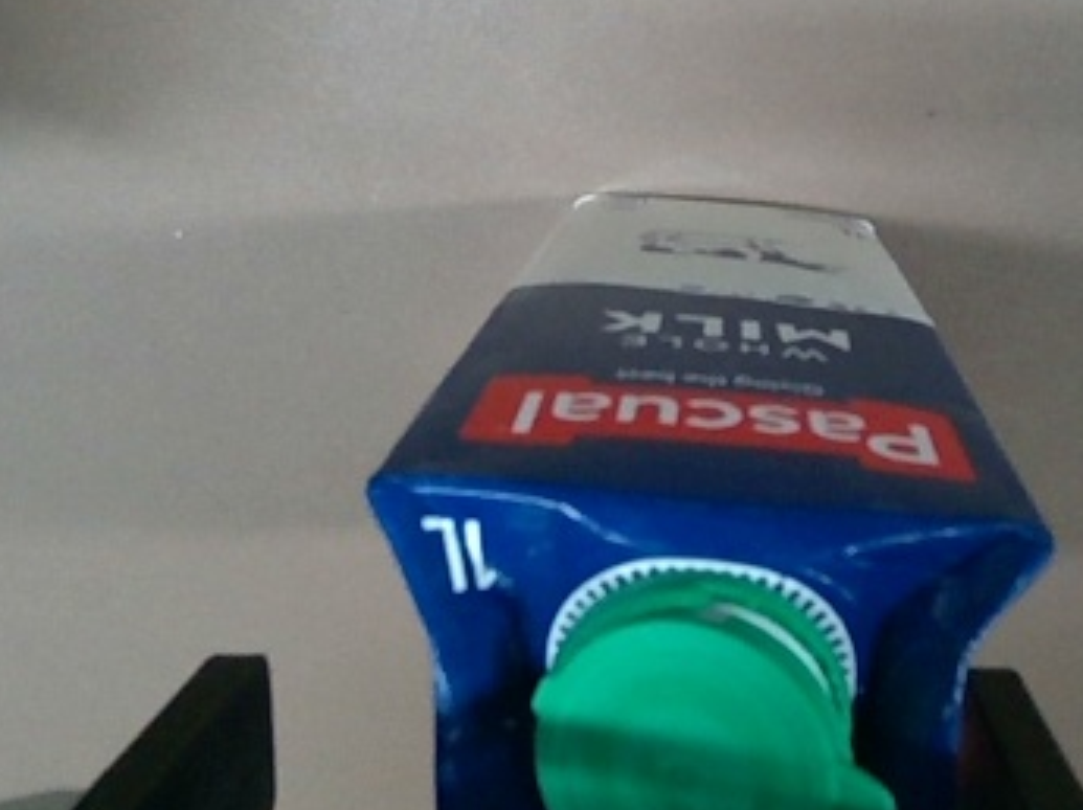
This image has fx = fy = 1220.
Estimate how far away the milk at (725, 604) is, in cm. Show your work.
True size ≈ 6.0 cm
Edge pixels: (415, 604), (1009, 604)
Size in pixels = 1009 − 415 = 594 px
Distance from the camera = focal length × true size ÷ size in pixels = 1220 × 6.0 ÷ 594 = 12.3 cm
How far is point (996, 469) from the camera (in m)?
0.139
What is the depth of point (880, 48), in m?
0.298
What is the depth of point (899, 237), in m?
0.307
